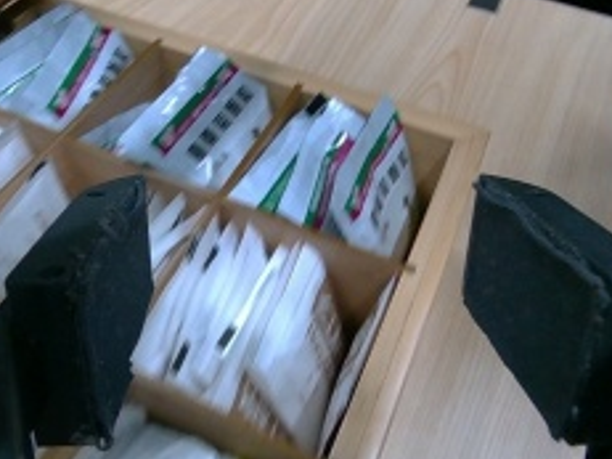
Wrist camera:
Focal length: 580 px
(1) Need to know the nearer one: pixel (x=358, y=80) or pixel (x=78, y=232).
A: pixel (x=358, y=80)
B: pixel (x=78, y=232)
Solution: B
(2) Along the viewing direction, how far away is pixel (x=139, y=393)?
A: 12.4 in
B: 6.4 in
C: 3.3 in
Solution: B
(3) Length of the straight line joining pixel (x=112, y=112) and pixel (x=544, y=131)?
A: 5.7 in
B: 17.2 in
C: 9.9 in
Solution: C
